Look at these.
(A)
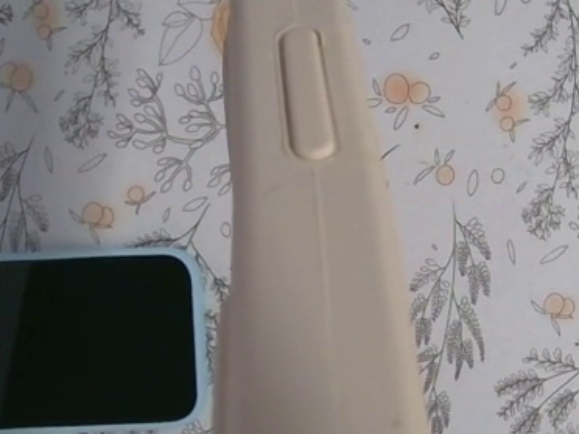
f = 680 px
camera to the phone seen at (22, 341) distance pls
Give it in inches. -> 11.2 in
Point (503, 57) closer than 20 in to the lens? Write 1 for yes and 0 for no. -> 1
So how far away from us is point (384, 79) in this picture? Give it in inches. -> 11.5 in
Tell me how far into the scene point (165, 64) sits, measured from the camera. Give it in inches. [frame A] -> 11.7 in
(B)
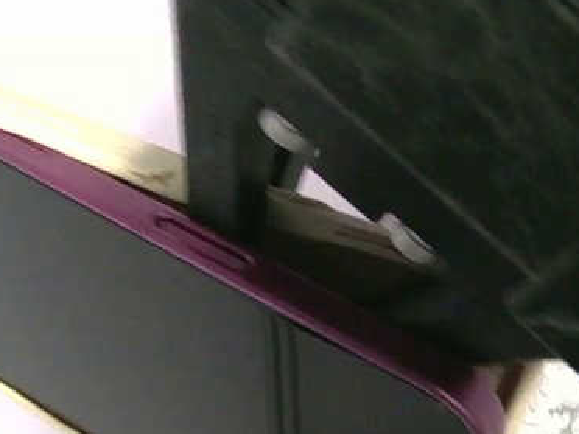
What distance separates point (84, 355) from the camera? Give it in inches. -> 5.0 in
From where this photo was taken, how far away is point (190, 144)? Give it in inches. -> 3.7 in
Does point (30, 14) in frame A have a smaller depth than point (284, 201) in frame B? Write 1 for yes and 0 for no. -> 0
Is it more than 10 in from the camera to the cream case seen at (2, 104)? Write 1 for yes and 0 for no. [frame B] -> 0
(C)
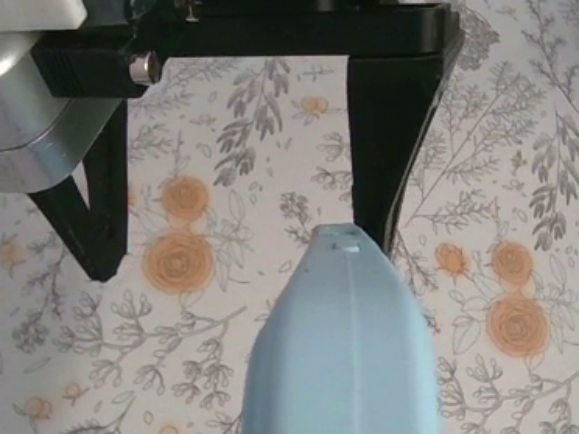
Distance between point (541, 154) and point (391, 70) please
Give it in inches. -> 13.2 in
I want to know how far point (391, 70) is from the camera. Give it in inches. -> 5.7 in
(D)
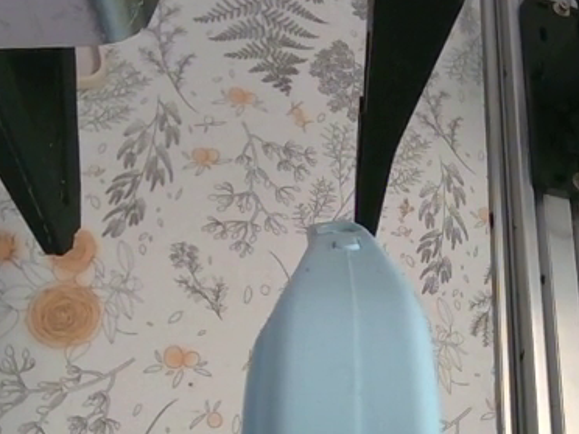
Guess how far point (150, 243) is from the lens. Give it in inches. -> 16.3 in
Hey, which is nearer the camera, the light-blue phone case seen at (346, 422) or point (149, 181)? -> The light-blue phone case seen at (346, 422)
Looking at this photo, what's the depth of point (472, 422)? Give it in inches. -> 15.7 in
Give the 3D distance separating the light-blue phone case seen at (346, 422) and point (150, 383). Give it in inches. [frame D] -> 13.0 in
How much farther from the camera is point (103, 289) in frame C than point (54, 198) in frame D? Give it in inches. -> 7.2 in
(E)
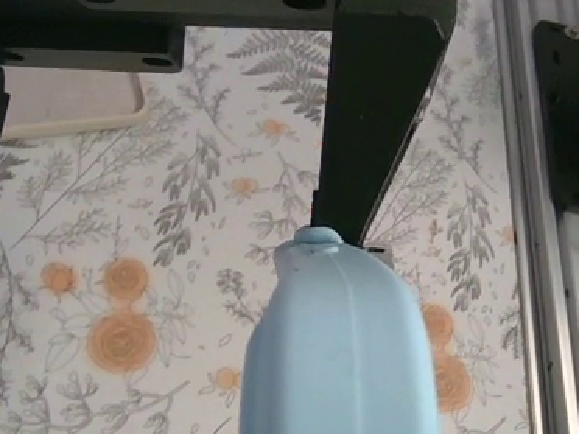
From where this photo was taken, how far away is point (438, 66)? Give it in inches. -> 4.6 in
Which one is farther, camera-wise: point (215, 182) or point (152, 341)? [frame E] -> Point (215, 182)
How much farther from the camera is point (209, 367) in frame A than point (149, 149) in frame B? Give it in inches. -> 7.0 in
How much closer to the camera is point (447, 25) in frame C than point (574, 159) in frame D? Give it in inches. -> 13.8 in
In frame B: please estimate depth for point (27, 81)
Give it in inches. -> 14.9 in
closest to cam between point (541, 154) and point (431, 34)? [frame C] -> Point (431, 34)
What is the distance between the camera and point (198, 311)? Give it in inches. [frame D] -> 15.7 in
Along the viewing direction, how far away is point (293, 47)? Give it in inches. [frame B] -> 2.0 in
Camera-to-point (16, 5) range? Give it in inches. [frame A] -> 11.9 in
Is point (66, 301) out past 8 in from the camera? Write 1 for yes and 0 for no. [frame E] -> 1
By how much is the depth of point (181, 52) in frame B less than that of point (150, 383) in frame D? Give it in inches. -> 11.5 in
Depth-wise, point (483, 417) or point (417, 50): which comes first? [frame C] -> Point (417, 50)
